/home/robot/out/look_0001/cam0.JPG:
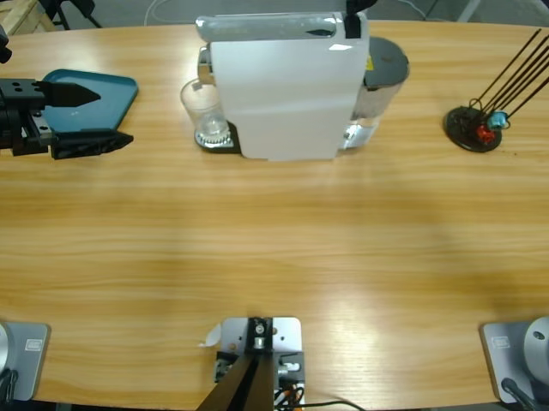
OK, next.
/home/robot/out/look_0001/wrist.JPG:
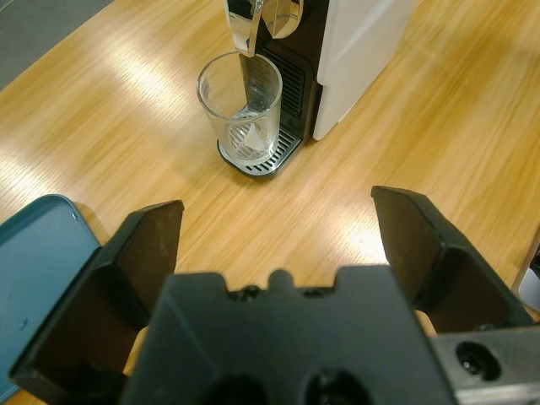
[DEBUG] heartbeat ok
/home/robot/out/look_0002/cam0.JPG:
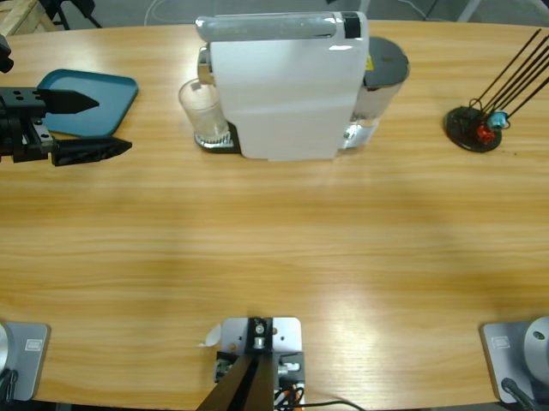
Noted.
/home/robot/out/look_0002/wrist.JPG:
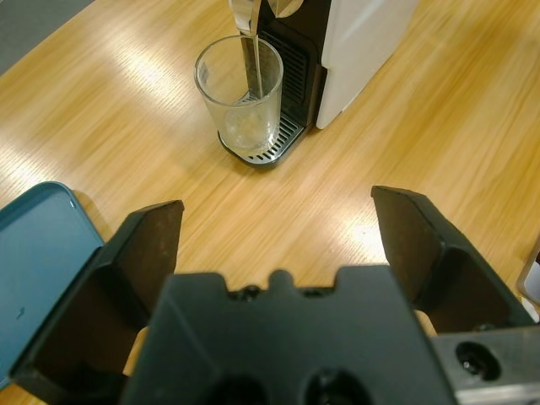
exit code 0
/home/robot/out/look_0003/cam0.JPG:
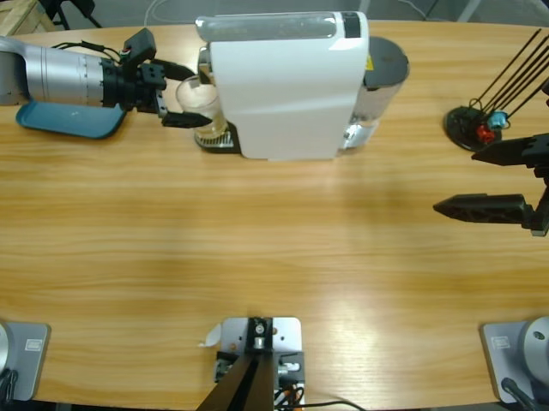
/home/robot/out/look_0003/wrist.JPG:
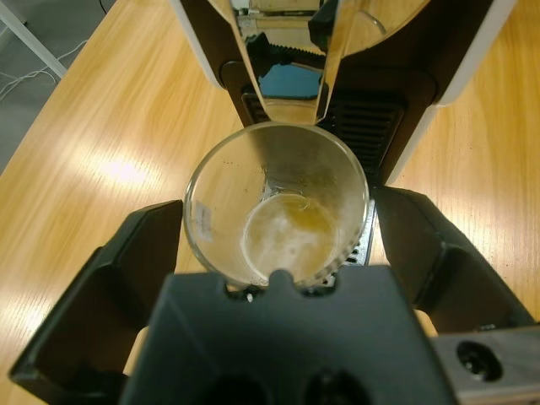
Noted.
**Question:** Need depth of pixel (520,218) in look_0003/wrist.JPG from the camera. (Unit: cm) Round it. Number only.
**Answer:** 18

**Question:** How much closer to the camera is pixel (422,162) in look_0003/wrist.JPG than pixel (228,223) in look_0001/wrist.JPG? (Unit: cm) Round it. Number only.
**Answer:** 9

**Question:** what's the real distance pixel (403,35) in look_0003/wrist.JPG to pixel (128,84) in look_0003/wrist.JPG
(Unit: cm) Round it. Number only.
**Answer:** 32

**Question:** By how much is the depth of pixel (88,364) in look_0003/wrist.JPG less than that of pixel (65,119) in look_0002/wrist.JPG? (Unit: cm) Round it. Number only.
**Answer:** 25

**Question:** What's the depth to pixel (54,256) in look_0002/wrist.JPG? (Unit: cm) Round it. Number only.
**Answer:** 27

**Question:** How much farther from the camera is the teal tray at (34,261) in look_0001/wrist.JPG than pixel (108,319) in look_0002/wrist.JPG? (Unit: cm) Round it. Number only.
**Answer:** 20

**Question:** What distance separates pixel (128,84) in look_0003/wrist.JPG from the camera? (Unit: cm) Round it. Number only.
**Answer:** 30

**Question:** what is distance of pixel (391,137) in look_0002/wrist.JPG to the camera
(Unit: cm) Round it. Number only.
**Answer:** 31

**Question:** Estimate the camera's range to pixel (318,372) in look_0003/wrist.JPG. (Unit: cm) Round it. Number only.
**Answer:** 4

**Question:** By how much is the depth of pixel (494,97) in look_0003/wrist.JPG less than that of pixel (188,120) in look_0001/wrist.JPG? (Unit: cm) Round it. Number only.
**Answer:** 12

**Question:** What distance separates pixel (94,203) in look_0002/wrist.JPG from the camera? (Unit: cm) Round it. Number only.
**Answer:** 29

